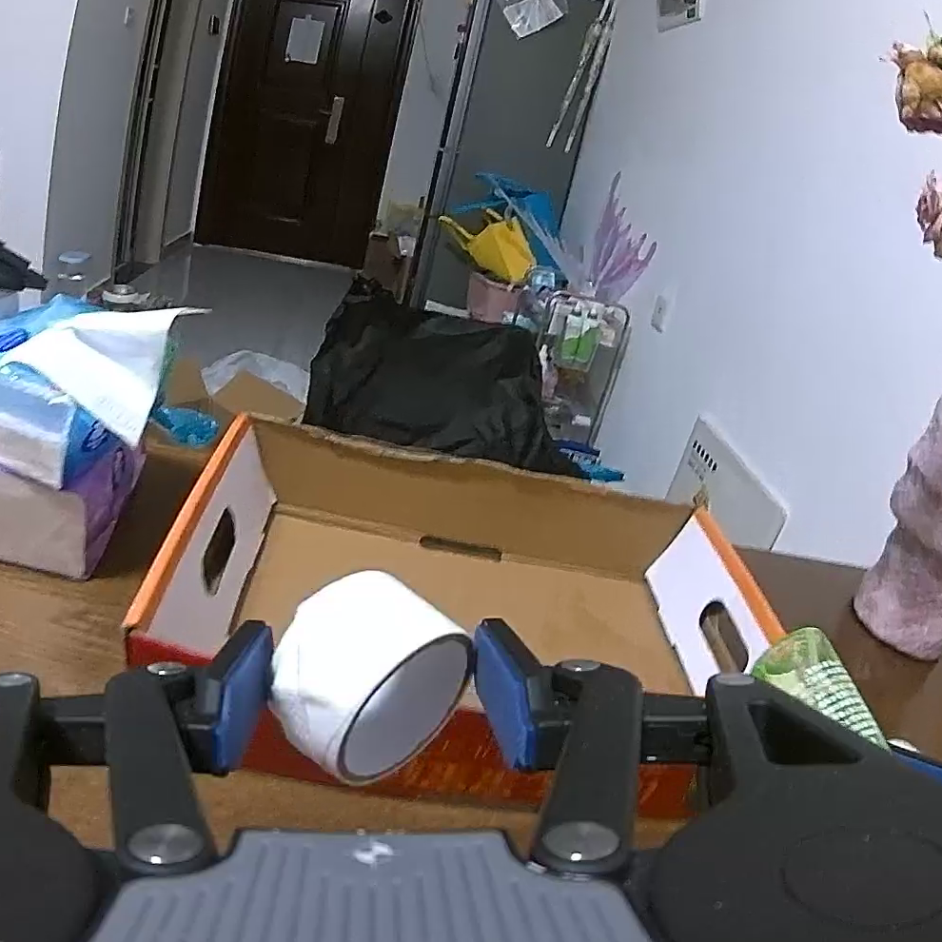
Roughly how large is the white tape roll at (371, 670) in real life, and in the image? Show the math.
Real size ≈ 4.0 cm
Edge pixels: (306, 754), (420, 598)
Apparent size = √((420 − 306)² + (754 − 598)²) = 193 px
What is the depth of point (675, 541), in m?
0.481
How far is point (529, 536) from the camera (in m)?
0.488
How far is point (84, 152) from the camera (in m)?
2.528
